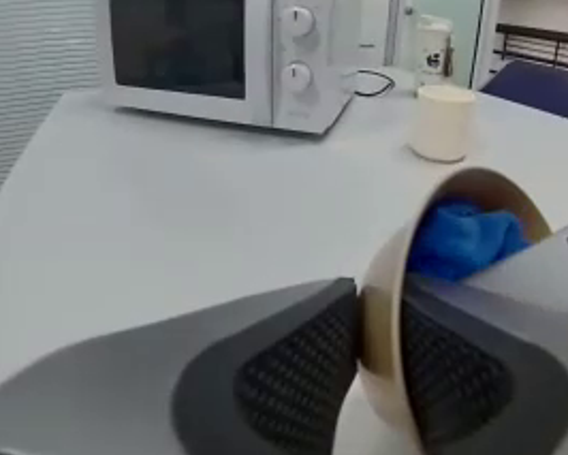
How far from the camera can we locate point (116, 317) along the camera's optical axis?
0.765ft

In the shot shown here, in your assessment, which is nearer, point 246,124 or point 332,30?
point 332,30

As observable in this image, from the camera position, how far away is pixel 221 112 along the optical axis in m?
0.472

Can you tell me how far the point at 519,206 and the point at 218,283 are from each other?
0.693 ft

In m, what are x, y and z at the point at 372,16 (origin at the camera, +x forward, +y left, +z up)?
(1.380, -0.441, 1.089)

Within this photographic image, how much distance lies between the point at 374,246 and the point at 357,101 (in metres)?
0.440

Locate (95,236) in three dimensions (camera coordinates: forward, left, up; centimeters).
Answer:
(29.8, 17.4, -1.6)

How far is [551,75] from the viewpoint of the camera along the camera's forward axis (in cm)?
80.8

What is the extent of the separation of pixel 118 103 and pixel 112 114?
25 mm

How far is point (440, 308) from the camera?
0.284 ft

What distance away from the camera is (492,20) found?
162.6 cm

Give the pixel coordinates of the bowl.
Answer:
(383,295)

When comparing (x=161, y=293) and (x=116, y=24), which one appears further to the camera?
(x=116, y=24)

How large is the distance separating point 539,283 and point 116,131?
557 millimetres

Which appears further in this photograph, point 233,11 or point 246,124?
point 246,124

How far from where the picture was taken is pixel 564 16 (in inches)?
85.90

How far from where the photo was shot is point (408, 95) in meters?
0.662

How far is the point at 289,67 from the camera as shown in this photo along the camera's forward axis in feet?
1.253
